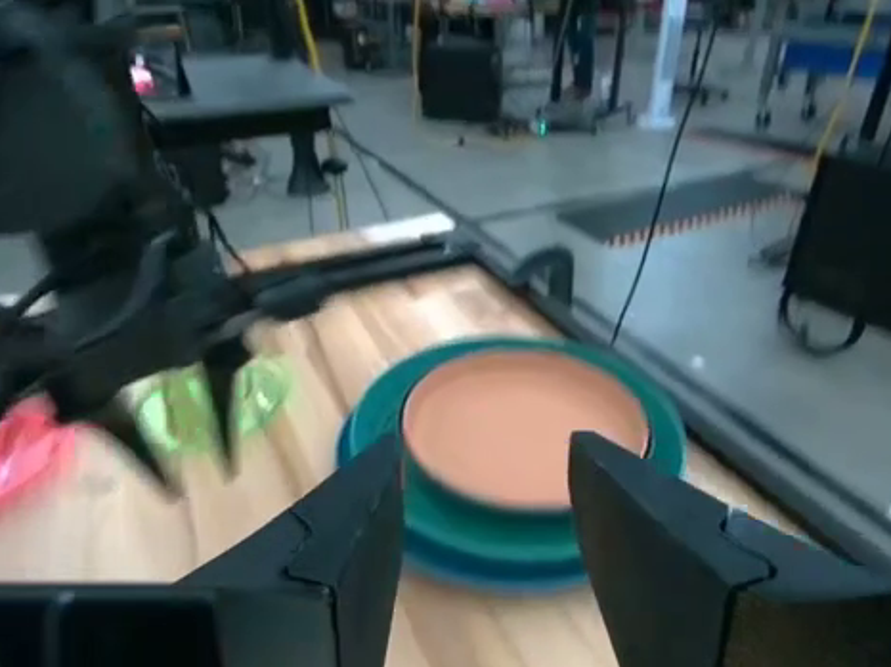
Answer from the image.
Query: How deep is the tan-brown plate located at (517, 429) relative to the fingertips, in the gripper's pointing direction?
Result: I'd say 350 mm.
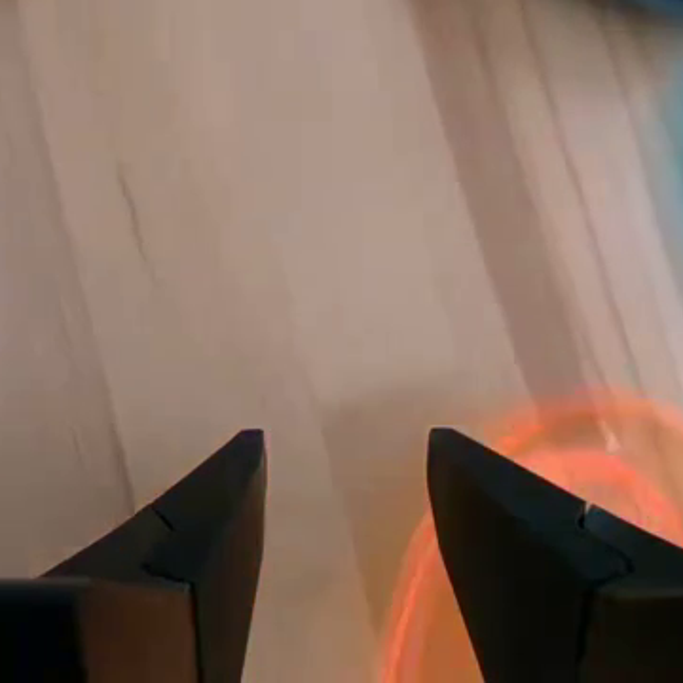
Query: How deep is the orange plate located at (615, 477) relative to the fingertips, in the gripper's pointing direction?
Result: I'd say 71 mm.
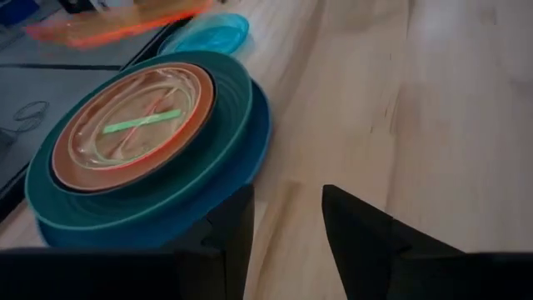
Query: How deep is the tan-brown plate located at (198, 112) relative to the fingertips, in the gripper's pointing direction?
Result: I'd say 173 mm.
